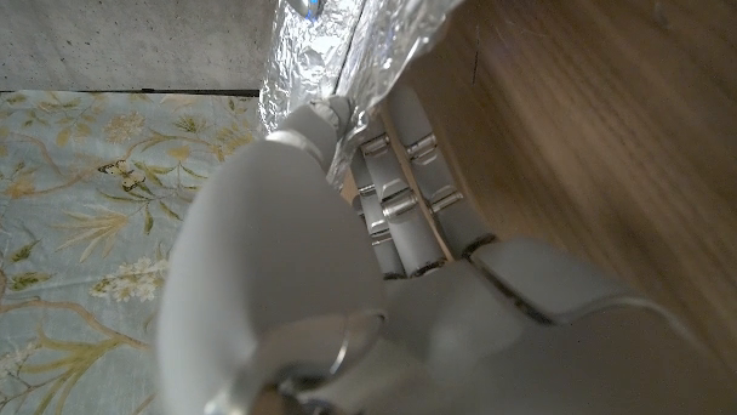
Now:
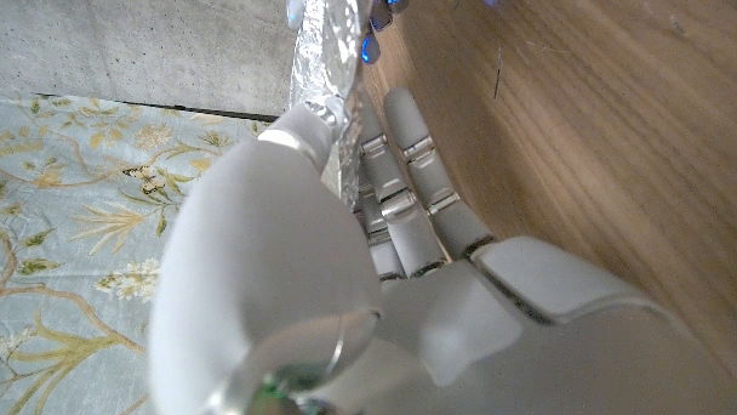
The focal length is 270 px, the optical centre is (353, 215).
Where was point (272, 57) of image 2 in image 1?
[240, 23]
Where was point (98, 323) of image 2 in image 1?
[100, 327]
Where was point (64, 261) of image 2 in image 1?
[55, 272]
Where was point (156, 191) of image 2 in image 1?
[137, 186]
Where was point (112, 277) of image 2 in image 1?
[106, 281]
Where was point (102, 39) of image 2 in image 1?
[46, 19]
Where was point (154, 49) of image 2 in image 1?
[108, 25]
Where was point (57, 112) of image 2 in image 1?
[14, 110]
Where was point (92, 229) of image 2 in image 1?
[78, 236]
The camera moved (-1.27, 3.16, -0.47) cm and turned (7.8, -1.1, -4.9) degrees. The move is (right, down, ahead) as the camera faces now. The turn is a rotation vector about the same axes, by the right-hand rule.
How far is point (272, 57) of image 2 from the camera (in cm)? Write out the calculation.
Same point in image 1: (240, 23)
Lens distortion: small, but non-square pixels can throw off triangulation
Depth by eye ≈ 75.6 cm
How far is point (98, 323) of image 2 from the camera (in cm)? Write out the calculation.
Same point in image 1: (100, 327)
Lens distortion: small, but non-square pixels can throw off triangulation
Depth by eye ≈ 37.8 cm
